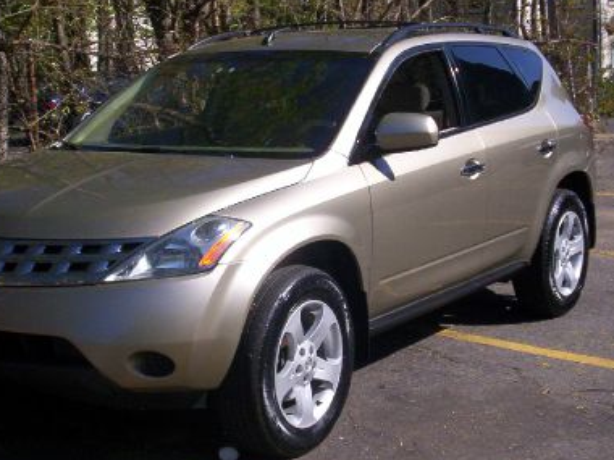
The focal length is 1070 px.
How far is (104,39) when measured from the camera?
865 cm

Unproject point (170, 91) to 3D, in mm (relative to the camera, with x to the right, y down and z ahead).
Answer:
(-736, -749, 5718)

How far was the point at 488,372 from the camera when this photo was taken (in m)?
5.76

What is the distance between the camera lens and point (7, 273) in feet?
13.5

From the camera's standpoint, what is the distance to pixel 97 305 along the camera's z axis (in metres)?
3.93

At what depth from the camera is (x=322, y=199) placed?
4.62m

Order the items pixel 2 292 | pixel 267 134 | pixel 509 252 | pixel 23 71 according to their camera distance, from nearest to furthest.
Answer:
pixel 2 292 < pixel 267 134 < pixel 509 252 < pixel 23 71

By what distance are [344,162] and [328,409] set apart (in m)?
1.11

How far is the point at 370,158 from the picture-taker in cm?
503

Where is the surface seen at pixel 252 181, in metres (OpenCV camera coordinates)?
(-0.23, -0.20, 4.45)

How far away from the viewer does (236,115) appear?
528cm

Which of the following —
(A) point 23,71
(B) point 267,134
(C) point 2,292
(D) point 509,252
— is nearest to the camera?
(C) point 2,292

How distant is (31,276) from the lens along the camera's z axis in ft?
13.3

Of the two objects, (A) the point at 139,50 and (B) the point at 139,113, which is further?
(A) the point at 139,50

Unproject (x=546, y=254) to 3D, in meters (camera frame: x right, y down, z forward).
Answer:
(1.45, 0.15, 6.60)

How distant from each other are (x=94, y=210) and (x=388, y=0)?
7.95 meters

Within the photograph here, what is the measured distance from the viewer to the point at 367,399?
17.2 ft

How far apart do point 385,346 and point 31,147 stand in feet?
12.1

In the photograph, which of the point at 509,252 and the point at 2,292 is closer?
the point at 2,292

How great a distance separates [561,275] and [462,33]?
5.54ft

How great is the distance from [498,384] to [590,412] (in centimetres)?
54

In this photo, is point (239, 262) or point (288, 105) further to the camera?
point (288, 105)

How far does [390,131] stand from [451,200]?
2.62 ft
